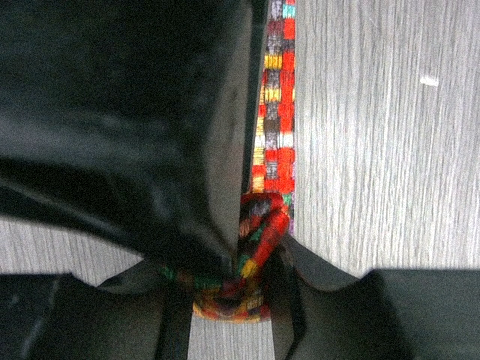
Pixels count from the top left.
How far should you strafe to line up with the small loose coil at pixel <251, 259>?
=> Right by 0.007 m
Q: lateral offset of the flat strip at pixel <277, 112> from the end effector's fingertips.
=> Right by 0.019 m
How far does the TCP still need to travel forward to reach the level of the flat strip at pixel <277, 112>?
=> About 0.022 m
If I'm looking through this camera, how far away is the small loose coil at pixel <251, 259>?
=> About 0.105 m
